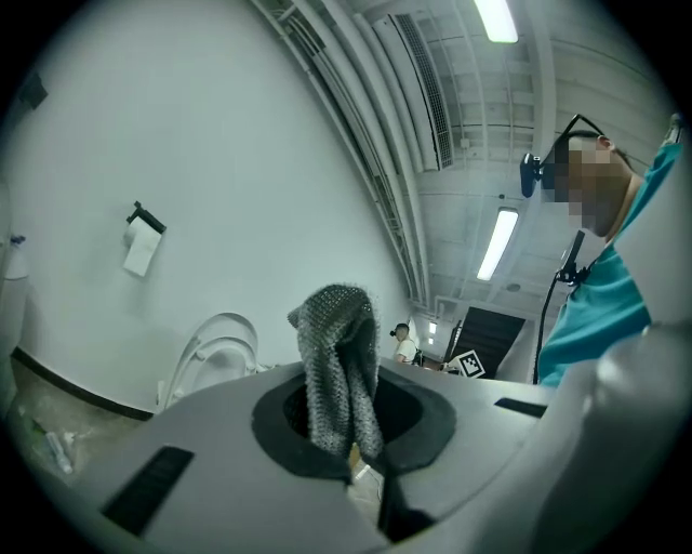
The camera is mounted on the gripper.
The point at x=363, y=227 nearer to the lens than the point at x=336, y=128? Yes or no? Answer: no
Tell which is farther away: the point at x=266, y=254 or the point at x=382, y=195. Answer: the point at x=382, y=195
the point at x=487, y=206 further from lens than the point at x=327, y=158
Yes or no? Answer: yes
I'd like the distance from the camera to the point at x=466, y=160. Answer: 42.3 inches
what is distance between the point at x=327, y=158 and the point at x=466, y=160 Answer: 48.1 inches
